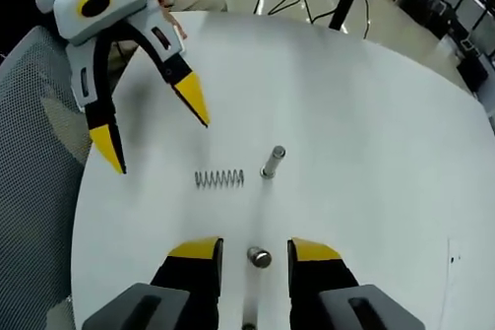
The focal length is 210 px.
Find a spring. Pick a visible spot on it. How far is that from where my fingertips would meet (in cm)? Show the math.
Where the fingertips would meet: at (257, 245), depth: about 12.5 cm
Spring: at (216, 177), depth: about 22.5 cm
Ahead = object depth - fingertip depth = 22.5 - 12.5 = 10.0 cm
Right of the fingertips: about -4.2 cm
Down from the fingertips: about -3.1 cm
Straight-line distance = sqrt(ahead^2 + right^2 + down^2) = sqrt(10.0^2 + (-4.2)^2 + (-3.1)^2) = 11.3 cm
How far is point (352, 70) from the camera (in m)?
0.33
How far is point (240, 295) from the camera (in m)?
0.17
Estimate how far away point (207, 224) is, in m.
0.20
